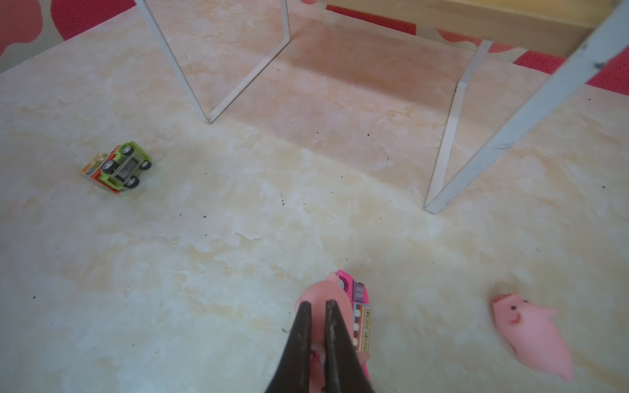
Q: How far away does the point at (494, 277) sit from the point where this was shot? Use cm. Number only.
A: 19.3
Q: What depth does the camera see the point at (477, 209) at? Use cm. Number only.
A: 22.3
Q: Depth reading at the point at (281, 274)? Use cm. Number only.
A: 19.8
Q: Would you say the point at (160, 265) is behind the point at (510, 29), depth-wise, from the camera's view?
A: yes
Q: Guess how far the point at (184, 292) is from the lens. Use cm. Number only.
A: 19.2
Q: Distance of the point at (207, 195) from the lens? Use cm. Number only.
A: 23.8
